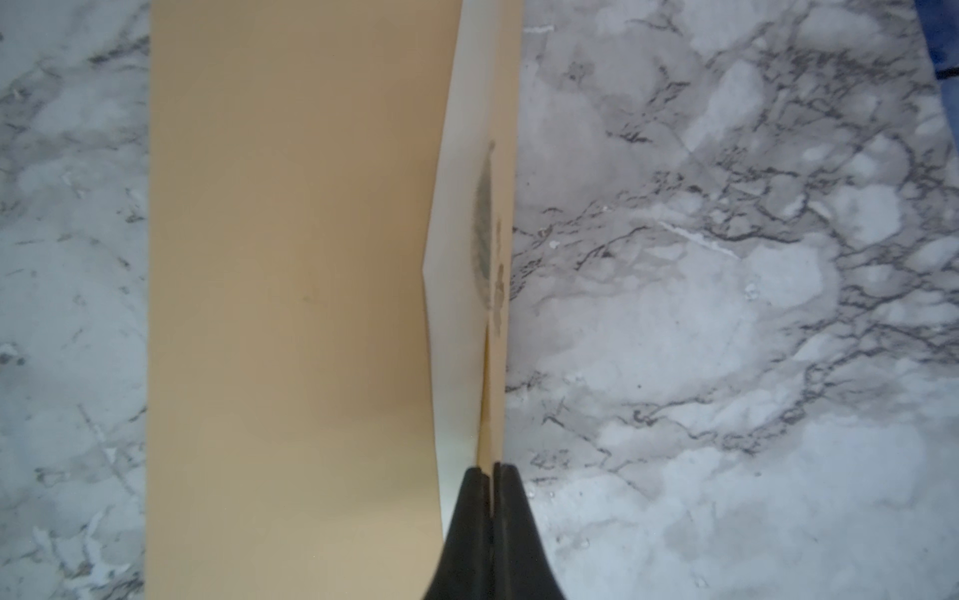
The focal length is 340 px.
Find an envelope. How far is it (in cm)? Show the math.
Location: (334, 115)
Edge pixels: (149, 298), (507, 301)
Size in pixels = sqrt((507 - 149)^2 + (301 - 298)^2) = 358 px
True size ≈ 11.4 cm
Depth = focal length * true size / size in pixels = 340 * 11.4 / 358 = 10.8 cm
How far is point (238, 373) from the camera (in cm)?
10.6
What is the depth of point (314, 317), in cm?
10.8
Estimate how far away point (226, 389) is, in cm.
10.6
